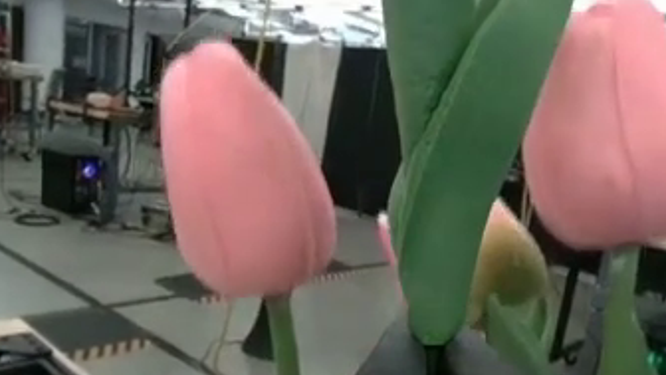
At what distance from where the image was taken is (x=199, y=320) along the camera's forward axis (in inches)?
130.39

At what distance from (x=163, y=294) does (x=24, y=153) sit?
2786 mm

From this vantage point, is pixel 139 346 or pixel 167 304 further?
pixel 167 304

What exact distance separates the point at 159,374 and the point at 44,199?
10.062 ft

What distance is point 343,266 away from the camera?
4.56m

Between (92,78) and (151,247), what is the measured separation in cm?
169.2

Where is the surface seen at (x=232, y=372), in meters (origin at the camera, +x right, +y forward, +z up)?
(-0.432, 2.744, -0.801)

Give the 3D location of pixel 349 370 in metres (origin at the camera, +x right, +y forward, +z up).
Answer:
(0.079, 2.868, -0.834)

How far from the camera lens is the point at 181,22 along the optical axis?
5.41 metres

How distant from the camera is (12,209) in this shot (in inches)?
201.96

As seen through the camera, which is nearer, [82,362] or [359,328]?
[82,362]

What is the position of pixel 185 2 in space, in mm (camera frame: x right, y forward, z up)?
(-1182, 5386, 1472)

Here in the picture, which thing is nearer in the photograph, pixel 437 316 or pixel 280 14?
pixel 437 316

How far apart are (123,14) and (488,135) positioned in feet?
18.79

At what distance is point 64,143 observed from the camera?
17.310ft

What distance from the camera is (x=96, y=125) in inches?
218.46

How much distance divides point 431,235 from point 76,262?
422.6 centimetres

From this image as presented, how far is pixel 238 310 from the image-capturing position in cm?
350.7

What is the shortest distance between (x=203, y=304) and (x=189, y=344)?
58.9 cm

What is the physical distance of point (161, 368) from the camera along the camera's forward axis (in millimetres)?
2708

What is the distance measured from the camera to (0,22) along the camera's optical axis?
5315mm

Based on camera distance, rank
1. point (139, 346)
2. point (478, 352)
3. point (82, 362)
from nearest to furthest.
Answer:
point (478, 352) → point (82, 362) → point (139, 346)

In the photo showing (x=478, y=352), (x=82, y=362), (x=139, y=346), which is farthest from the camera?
(x=139, y=346)
